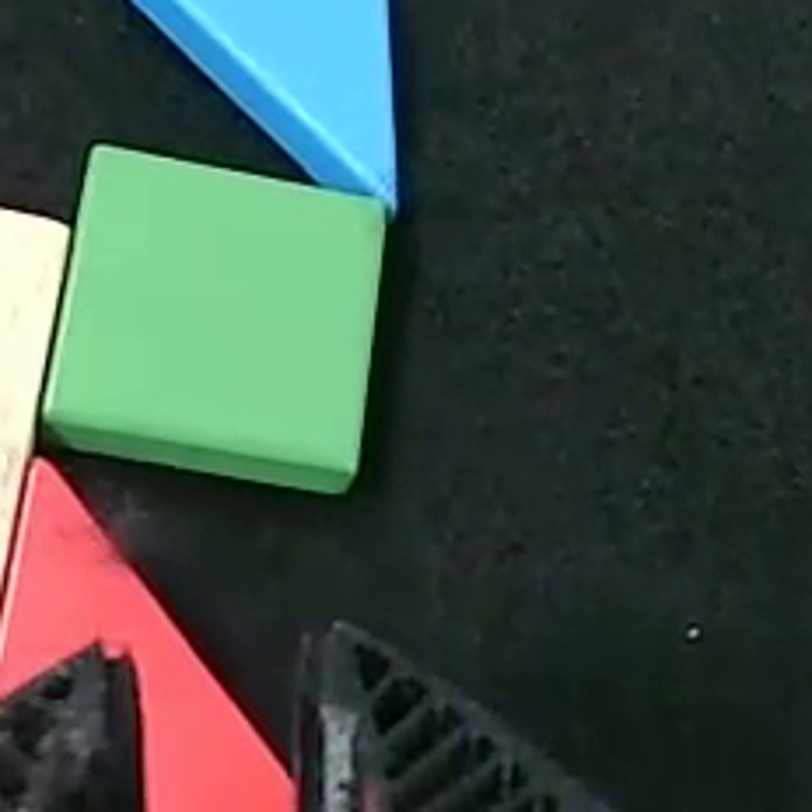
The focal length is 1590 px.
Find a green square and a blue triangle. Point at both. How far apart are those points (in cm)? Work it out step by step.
Green square: pixel (211, 344), depth ≈ 17.7 cm
Blue triangle: pixel (292, 33), depth ≈ 19.4 cm
Gap in the image plane ≈ 4.0 cm
Depth gap = 19.4 - 17.7 = 1.7 cm
Total distance = sqrt(gap in the image plane^2 + depth gap^2) = sqrt(4.0^2 + 1.7^2) = 4.3 cm
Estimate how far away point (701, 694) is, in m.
0.18
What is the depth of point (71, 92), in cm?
19.7
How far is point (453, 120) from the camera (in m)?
0.20
